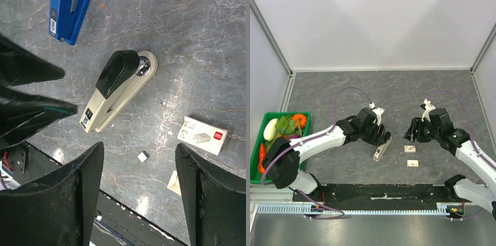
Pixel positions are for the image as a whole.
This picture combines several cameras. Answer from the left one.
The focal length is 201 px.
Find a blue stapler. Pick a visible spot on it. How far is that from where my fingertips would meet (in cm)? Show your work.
Where the fingertips would meet: at (138, 147), depth: about 14.9 cm
Blue stapler: at (68, 17), depth: about 30.7 cm
Ahead = object depth - fingertip depth = 30.7 - 14.9 = 15.8 cm
Right of the fingertips: about -11.1 cm
Down from the fingertips: about -18.1 cm
Total distance = sqrt(ahead^2 + right^2 + down^2) = sqrt(15.8^2 + (-11.1)^2 + (-18.1)^2) = 26.5 cm
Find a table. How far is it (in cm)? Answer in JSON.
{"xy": [127, 171], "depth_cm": 32.7}
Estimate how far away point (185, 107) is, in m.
0.26
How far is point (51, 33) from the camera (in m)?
0.32
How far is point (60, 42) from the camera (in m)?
0.36
